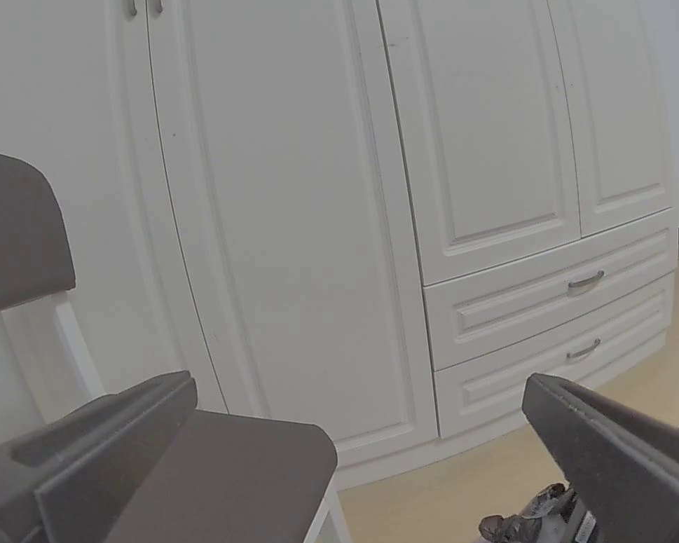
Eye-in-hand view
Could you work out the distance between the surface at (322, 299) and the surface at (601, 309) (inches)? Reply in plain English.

The Euclidean distance from the surface at (322, 299) to the surface at (601, 309) measures 26.7 inches.

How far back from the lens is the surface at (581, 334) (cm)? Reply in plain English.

In camera coordinates, the surface at (581, 334) has a depth of 77.7 centimetres.

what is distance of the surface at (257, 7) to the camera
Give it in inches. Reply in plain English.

The range from the camera to the surface at (257, 7) is 19.3 inches.

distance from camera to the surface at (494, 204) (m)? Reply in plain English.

The estimated depth of the surface at (494, 204) from the camera is 0.654 metres.

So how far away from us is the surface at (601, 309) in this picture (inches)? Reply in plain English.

The camera sees the surface at (601, 309) at a depth of 30.4 inches.

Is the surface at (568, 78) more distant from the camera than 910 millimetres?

no

